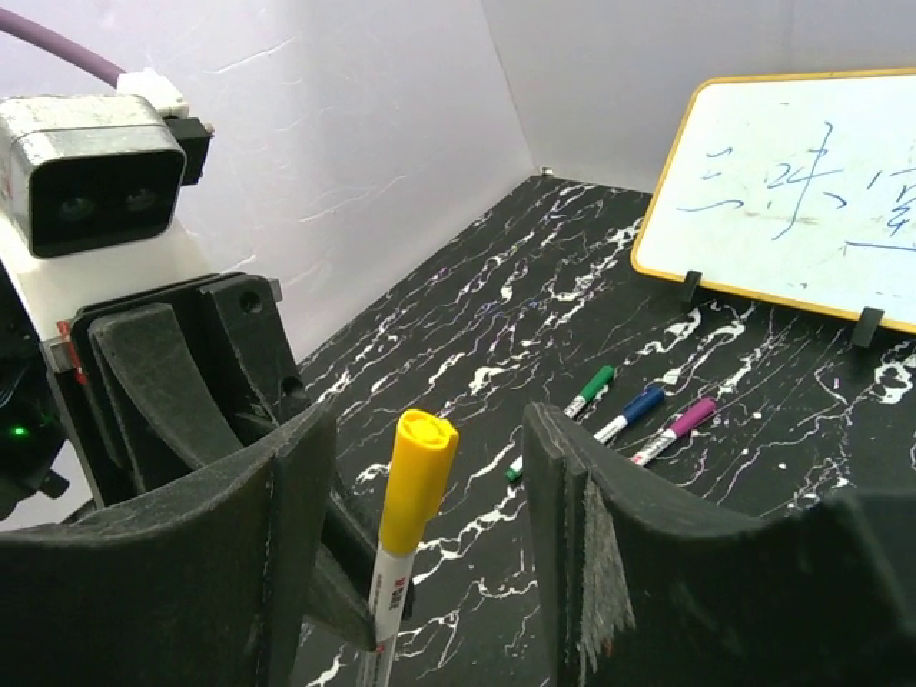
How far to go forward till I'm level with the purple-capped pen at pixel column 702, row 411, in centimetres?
about 16.3 centimetres

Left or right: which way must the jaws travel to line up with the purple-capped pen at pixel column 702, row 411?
right

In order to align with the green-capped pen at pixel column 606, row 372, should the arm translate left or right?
right

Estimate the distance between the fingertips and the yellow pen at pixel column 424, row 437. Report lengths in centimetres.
about 2.9 centimetres

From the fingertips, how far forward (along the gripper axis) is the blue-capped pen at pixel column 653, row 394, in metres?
about 0.190 metres

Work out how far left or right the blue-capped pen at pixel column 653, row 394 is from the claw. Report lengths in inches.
right: 7.0 inches

